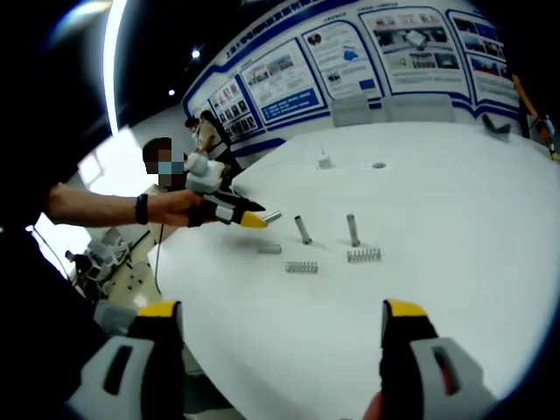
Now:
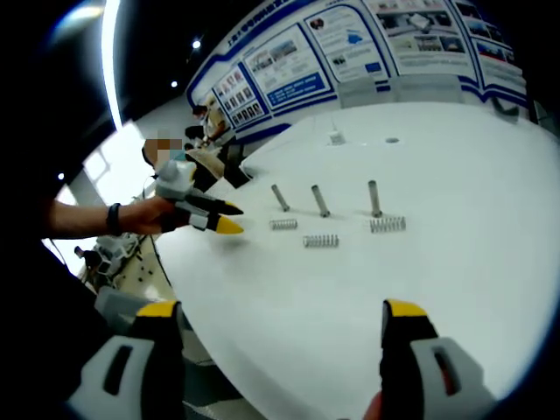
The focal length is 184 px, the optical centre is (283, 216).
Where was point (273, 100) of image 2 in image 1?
[267, 114]
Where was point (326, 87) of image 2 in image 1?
[320, 104]
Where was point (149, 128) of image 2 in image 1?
[144, 135]
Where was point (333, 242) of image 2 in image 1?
[313, 269]
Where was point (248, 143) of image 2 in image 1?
[241, 157]
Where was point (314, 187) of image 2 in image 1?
[297, 218]
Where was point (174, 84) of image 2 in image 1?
[171, 92]
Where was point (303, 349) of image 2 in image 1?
[282, 364]
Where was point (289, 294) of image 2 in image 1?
[271, 315]
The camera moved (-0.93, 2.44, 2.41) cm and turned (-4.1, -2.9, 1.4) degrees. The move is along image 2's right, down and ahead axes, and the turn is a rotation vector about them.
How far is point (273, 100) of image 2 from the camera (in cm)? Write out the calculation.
Same point in image 1: (267, 114)
Lens distortion: too large to triangulate
Estimated depth ≈ 242.2 cm
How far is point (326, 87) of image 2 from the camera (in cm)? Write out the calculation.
Same point in image 1: (320, 104)
Lens distortion: too large to triangulate
Estimated depth ≈ 183.0 cm
